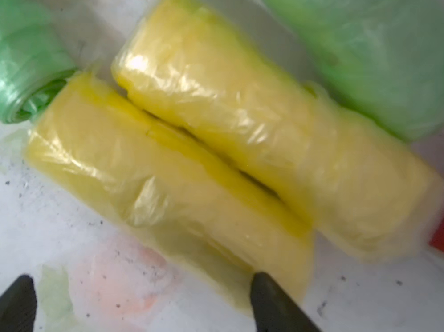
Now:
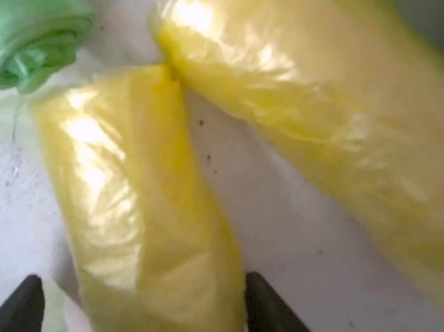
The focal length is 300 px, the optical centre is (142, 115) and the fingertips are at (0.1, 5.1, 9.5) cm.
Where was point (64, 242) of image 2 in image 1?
[66, 235]
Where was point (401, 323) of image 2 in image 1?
[318, 266]
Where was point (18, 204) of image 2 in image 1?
[28, 210]
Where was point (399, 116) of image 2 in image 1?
[263, 108]
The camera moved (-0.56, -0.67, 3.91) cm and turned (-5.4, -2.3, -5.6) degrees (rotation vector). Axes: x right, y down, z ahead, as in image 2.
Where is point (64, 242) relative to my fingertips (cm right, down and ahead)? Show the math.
Same point in image 1: (66, 235)
Lens distortion: small
With the camera's turn undone = (66, 235) rotated by (5.4, 2.3, 5.6) degrees = (71, 195)
Parallax in y = 195 − 242 = -47 px
Pixels from centre = 195 − 115 = 80 px
Depth = (focal length × move down − pixels from centre × move ahead) / parallax = (300 × (-0.67) − 80 × 3.91) / (-47) = (-201 − 312.8) / (-47) = -513.8 / (-47) = 10.9 cm
Right of the camera ≈ -2.8 cm
Down from the camera ≈ 4.3 cm
Offset = (right, down, depth) − fingertips = (-2.8, 4.3, 10.9) − (0.1, 5.1, 9.5) = (-2.9, -0.8, 1.4) cm
Between the fingers? no
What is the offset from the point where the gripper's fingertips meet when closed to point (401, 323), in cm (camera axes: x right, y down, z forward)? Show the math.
Same point in image 1: (318, 266)
Lens distortion: small
With the camera's turn undone = (318, 266) rotated by (5.4, 2.3, 5.6) degrees = (312, 251)
Parallax in x = 312 − 401 = -89 px
Pixels from centre = 312 − 142 = 170 px
Depth = (focal length × move right − pixels from centre × move ahead) / parallax = (300 × (-0.56) − 170 × 3.91) / (-89) = (-168 − 664.7) / (-89) = -832.7 / (-89) = 9.4 cm
Right of the camera ≈ 8.2 cm
Down from the camera ≈ 6.1 cm
Offset = (right, down, depth) − fingertips = (8.2, 6.1, 9.4) − (0.1, 5.1, 9.5) = (8.1, 1.0, -0.1) cm
Between the fingers? no
